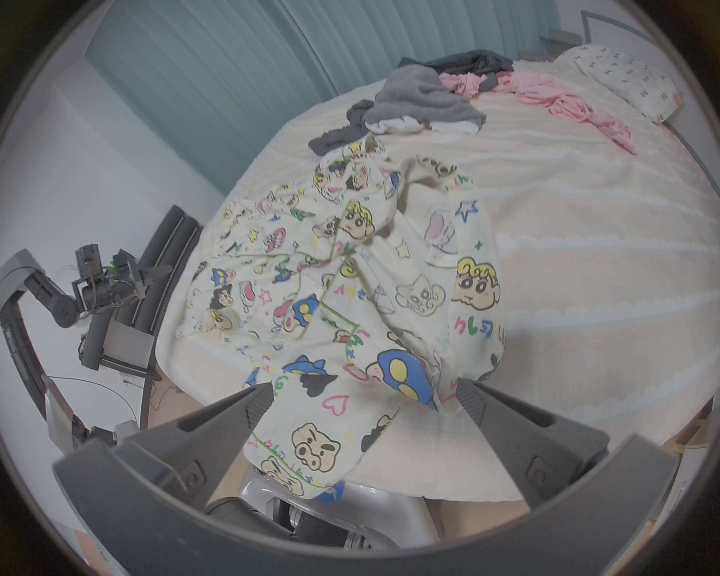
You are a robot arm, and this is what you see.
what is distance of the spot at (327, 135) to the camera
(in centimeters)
Approximately 37.1 cm
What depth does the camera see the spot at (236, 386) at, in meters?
Approximately 0.210 m
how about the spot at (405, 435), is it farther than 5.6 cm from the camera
Yes
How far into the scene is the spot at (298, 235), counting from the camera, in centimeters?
Approximately 27.8 cm
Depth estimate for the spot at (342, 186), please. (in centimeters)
Approximately 29.8 cm
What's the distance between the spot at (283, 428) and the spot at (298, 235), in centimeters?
Approximately 25.0 cm
